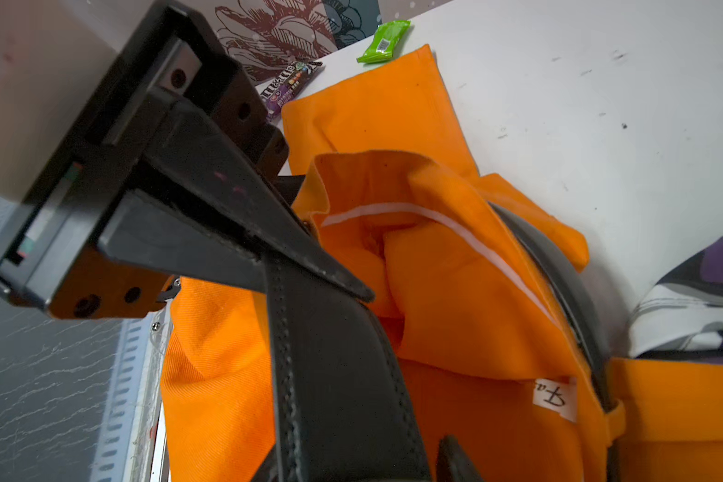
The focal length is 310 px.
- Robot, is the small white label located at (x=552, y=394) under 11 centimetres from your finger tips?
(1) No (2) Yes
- 1
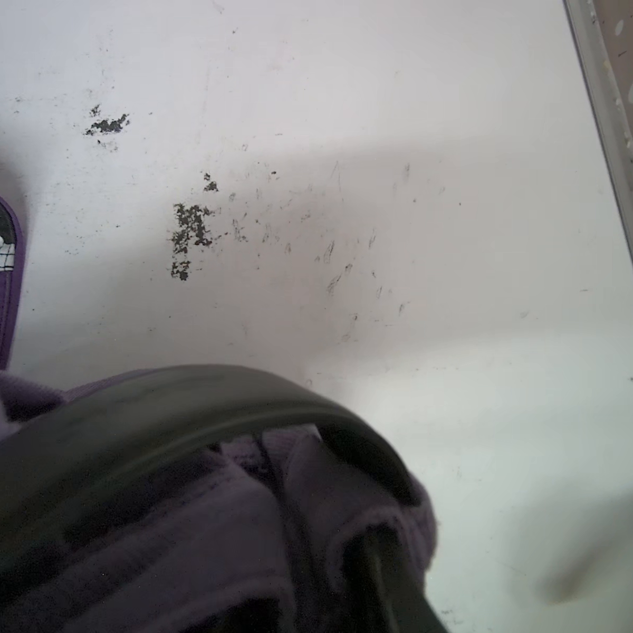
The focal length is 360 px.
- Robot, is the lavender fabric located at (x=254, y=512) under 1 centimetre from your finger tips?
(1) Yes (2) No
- 2
